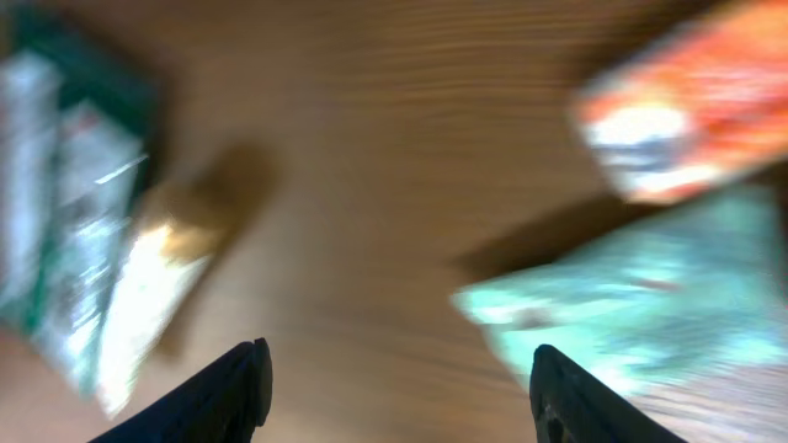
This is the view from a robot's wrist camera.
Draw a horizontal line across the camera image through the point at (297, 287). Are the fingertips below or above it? below
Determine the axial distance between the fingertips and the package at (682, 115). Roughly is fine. approx. 9 cm
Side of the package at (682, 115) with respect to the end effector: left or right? right
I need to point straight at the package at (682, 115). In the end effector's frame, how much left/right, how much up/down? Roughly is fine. right 12 cm, up 4 cm
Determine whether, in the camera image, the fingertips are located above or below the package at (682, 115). below
